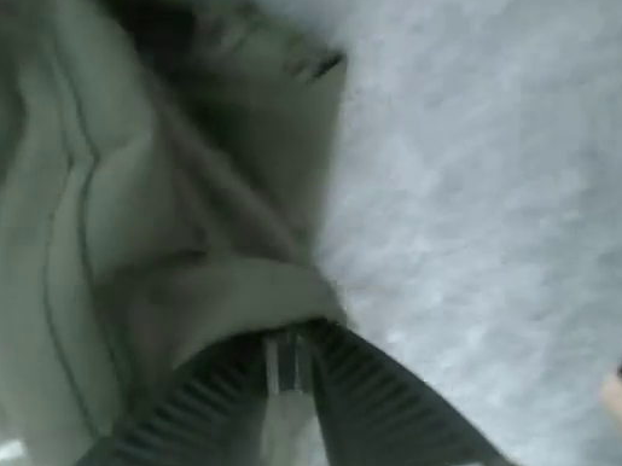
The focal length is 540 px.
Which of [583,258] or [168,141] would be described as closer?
[168,141]

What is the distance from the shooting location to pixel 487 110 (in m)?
0.138

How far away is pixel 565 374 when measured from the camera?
0.175 meters

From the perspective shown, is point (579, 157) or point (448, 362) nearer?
point (579, 157)

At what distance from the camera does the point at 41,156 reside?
0.131 m

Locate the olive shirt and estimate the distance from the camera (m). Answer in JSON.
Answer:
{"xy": [122, 214], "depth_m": 0.131}

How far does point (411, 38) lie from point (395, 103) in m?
0.016

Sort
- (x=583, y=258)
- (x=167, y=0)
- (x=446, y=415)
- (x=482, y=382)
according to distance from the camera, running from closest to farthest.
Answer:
(x=446, y=415) → (x=167, y=0) → (x=583, y=258) → (x=482, y=382)

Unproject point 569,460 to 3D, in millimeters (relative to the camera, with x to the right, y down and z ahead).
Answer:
(91, 80, 191)

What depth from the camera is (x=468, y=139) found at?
0.465 ft

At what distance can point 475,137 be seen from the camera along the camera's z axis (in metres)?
0.141

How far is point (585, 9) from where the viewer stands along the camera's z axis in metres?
0.127

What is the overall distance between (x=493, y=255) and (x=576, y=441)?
0.269 ft

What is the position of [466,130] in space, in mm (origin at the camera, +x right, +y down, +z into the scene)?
(41, -27, 141)

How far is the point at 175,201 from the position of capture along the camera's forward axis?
0.134m

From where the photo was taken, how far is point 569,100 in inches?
5.38
